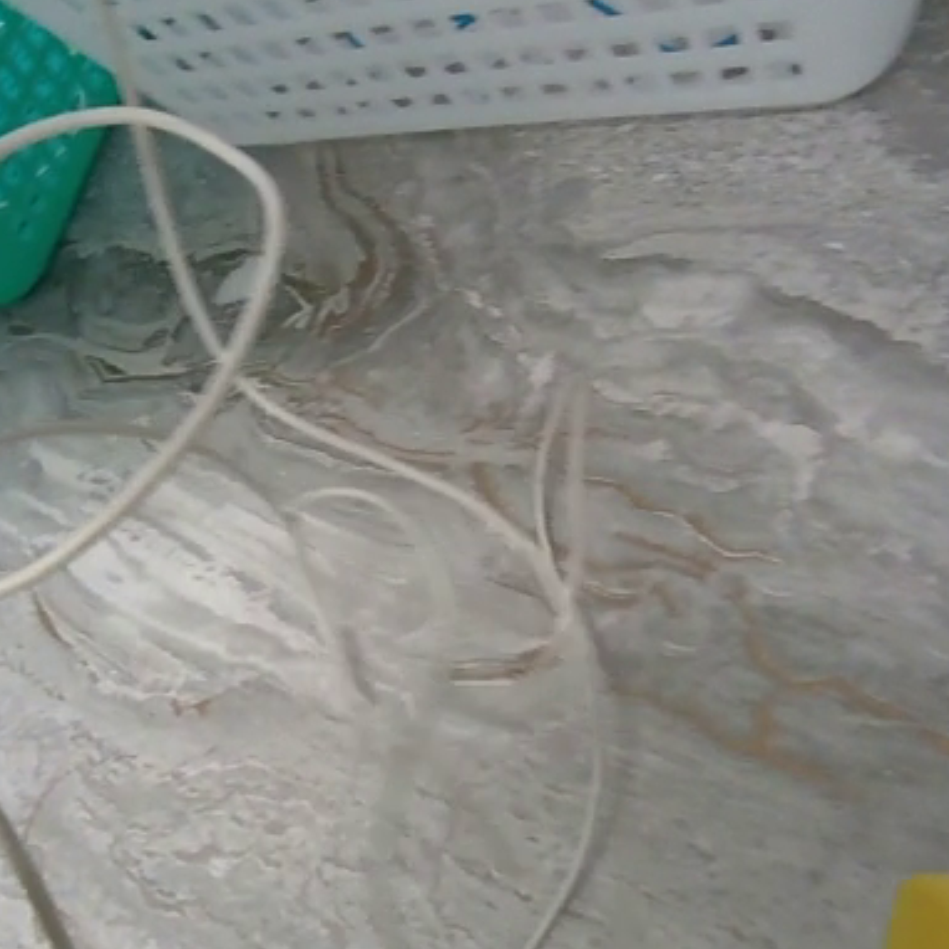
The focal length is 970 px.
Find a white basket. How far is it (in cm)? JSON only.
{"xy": [269, 53], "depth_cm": 23.4}
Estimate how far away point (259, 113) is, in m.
0.267
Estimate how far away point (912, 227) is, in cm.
20.0
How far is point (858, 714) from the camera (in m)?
0.171
